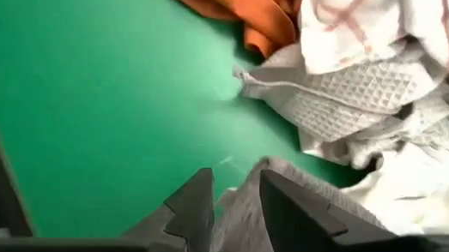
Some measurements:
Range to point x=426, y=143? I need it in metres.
0.28 metres.

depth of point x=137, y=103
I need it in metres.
0.27 metres.

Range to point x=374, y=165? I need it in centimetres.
28 centimetres.

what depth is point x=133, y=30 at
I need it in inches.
11 inches.

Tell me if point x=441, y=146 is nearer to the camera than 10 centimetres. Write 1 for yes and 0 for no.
0

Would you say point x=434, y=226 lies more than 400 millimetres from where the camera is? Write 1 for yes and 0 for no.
0

